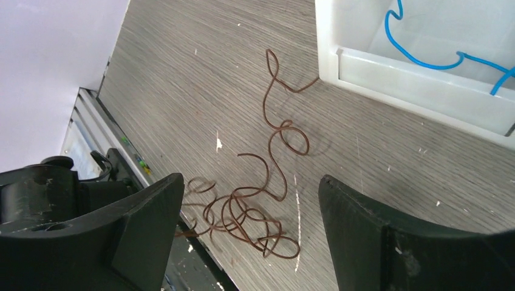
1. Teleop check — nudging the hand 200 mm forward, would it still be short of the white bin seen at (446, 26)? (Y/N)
N
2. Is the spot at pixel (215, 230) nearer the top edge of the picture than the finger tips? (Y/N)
N.
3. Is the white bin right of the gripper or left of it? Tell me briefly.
Right, that's it.
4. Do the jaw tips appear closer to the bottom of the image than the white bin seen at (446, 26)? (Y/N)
Y.
